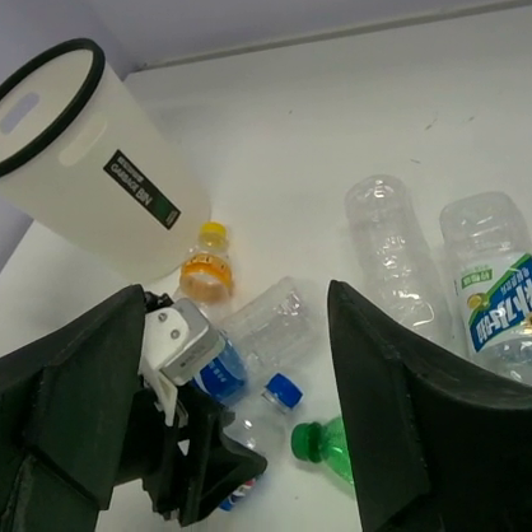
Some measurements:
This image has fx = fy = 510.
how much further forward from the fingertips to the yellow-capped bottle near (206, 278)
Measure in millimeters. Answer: 225
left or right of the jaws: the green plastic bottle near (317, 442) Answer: right
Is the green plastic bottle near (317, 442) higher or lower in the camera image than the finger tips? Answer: lower
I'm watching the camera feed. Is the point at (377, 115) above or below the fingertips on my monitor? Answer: above
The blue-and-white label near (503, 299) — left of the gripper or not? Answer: no
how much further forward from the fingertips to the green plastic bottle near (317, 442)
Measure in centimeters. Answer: 5
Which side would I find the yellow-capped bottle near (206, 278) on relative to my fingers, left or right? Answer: left
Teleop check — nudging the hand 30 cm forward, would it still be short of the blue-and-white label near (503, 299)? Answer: no
